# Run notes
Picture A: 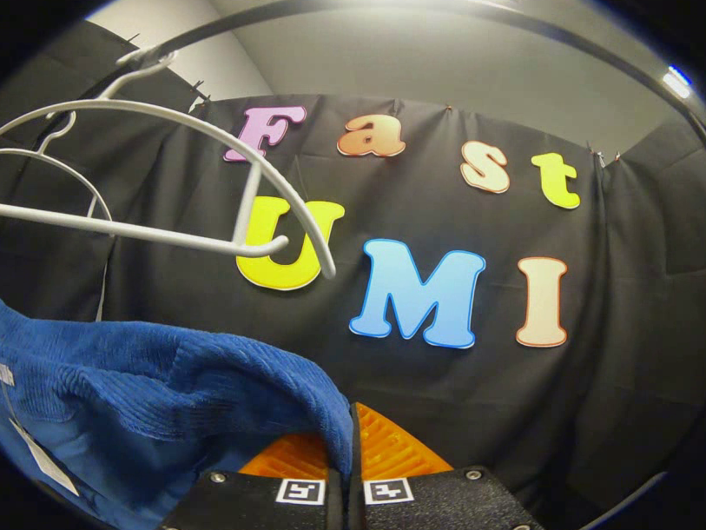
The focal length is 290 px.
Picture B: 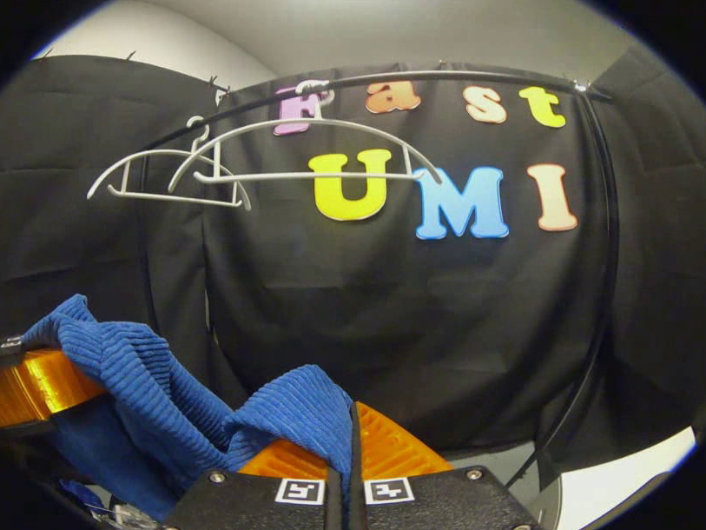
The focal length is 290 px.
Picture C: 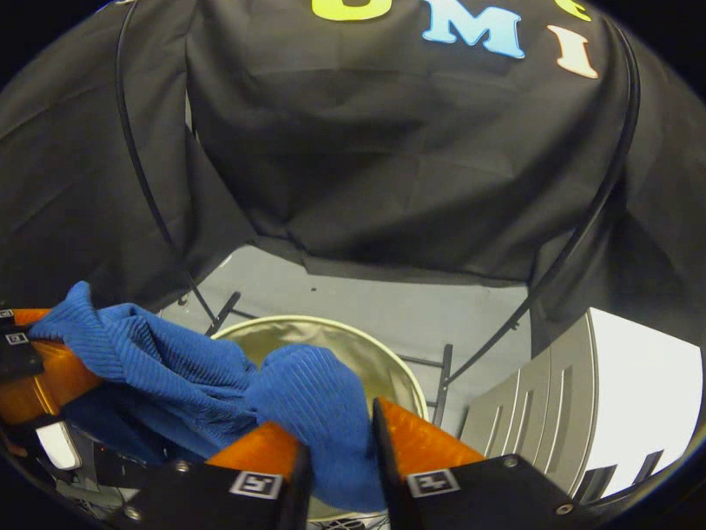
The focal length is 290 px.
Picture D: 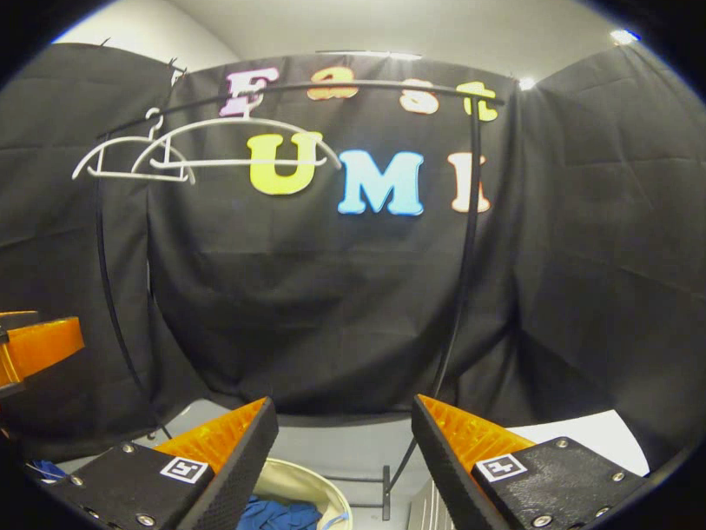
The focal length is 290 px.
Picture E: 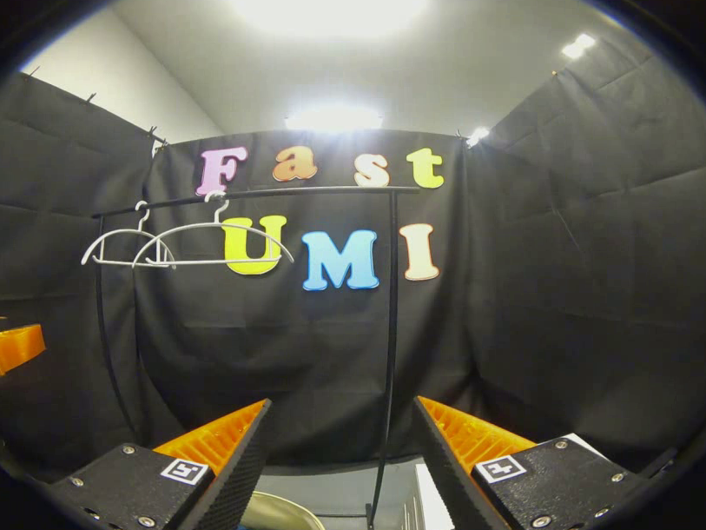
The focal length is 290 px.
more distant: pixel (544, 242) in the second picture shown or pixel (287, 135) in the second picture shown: pixel (287, 135) in the second picture shown
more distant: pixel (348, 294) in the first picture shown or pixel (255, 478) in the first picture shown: pixel (348, 294) in the first picture shown
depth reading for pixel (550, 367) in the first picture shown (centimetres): 60.3
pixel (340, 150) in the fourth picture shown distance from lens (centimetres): 106.4
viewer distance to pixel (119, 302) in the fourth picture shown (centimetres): 89.2
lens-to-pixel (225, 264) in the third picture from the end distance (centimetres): 122.9
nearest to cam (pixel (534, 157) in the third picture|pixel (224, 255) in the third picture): pixel (534, 157) in the third picture
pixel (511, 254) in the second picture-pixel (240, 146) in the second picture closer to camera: pixel (511, 254) in the second picture
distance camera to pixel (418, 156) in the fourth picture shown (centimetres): 106.1
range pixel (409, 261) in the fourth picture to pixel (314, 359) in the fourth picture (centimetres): 65.4
